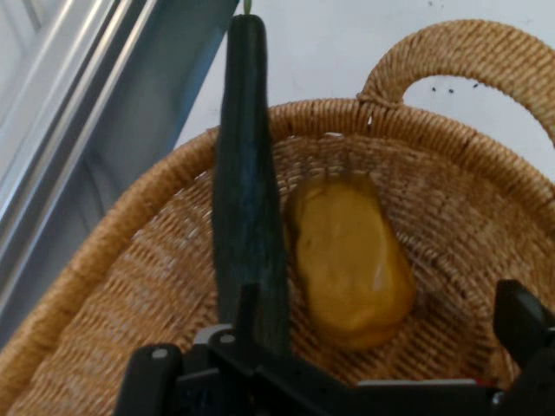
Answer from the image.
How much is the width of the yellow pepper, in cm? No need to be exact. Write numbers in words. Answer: five centimetres
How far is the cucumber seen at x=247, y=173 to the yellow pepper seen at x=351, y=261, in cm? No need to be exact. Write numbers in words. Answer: seven centimetres
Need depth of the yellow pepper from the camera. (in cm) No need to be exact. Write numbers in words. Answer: twenty-five centimetres
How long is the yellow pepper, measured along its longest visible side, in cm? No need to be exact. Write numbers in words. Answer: nine centimetres
